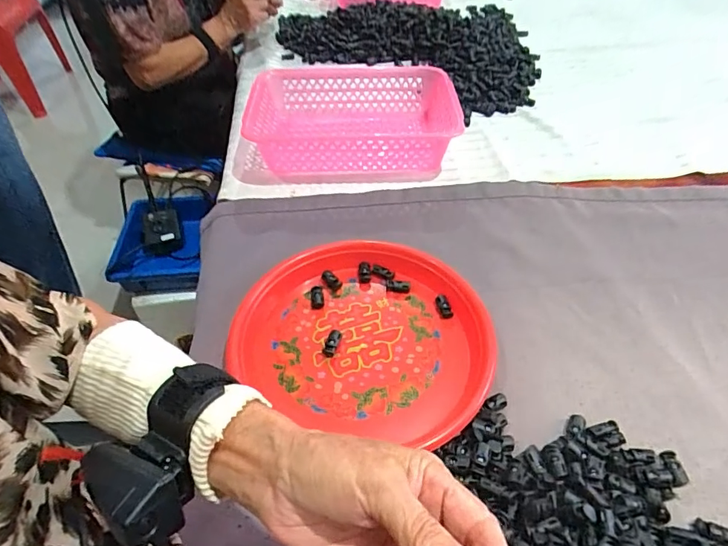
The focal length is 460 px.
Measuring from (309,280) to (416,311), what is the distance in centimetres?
12.9

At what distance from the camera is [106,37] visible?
33.86 inches

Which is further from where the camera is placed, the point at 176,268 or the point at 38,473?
the point at 176,268

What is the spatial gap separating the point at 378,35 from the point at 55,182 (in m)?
1.439

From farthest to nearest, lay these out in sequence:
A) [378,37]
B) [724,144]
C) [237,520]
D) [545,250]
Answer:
[378,37] → [724,144] → [545,250] → [237,520]

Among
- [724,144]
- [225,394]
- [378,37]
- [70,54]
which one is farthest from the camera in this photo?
[70,54]

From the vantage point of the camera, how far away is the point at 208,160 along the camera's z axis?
3.576ft

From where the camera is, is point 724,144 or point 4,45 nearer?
point 724,144

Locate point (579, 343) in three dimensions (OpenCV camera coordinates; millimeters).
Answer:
(225, 74, 475)

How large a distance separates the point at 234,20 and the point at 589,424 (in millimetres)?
974

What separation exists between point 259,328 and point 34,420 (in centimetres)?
22.3

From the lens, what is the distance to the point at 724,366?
1.516ft

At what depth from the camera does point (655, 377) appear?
0.449 meters

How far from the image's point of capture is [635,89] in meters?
0.872

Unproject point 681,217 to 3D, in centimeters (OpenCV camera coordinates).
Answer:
(42.5, -7.5, 61.0)

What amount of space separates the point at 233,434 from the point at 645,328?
0.444m

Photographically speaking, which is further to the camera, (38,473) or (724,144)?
(724,144)

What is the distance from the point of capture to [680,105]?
0.811m

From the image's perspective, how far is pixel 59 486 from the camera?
0.296 meters

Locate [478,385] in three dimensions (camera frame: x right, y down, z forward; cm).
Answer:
(10.7, 10.5, 42.3)

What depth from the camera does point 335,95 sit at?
2.552 feet

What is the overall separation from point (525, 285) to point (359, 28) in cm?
75.1

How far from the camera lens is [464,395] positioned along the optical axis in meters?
0.429
